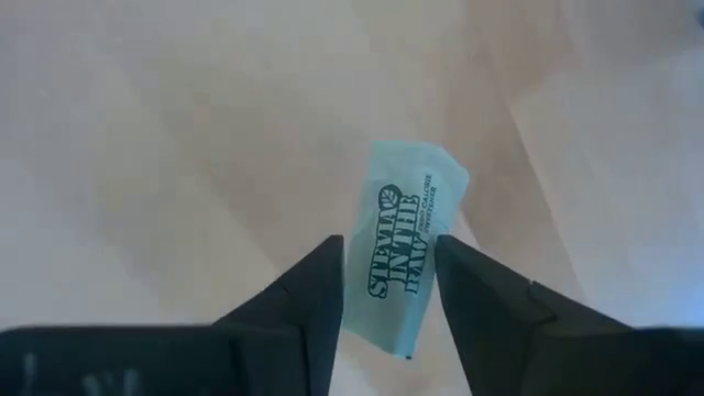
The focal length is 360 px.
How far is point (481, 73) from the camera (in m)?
0.178
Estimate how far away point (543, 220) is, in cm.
21.0
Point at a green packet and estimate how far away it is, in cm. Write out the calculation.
Pixel: (416, 182)
Opposite edges: (354, 230), (434, 256)
Apparent size = √((434 − 354)² + (256 − 230)²) = 84 px
Actual size ≈ 2.3 cm
Depth = focal length × actual size ÷ apparent size = 360 × 2.3 ÷ 84 = 9.9 cm
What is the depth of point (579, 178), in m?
0.210
